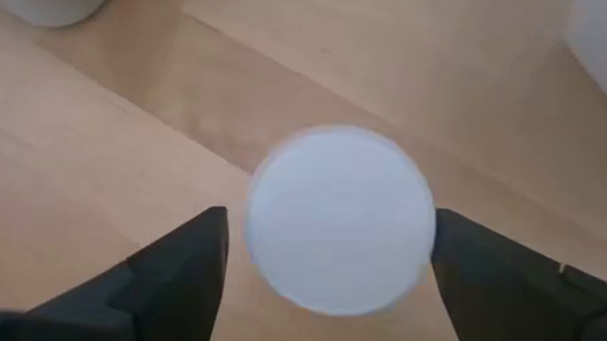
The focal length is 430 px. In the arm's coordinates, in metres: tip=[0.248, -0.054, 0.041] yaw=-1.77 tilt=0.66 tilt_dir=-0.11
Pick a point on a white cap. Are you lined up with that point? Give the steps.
White cap: pixel (340, 201)
Spot straight below the gripper: (326, 235)
Offset right in the image ≈ 0.004 m
Offset up in the image ≈ 0.008 m
Image right, in the arm's axes = (cos(yaw), sin(yaw)) = (cos(-1.77), sin(-1.77)) = (-0.198, -0.980)
Image up, in the arm's axes = (-sin(yaw), cos(yaw)) = (0.980, -0.198)
Move = offset right · image right + offset up · image up = 0.004 · (-0.198, -0.980) + 0.008 · (0.980, -0.198) = (0.007, -0.006) m
Goal = tip + move = (0.248, -0.054) + (0.007, -0.006) = (0.255, -0.060) m
Length of the move = √(0.007² + (-0.006)²) = 0.009 m
Lined up (within 0.02 m)? 0.009 < 0.02, so yes
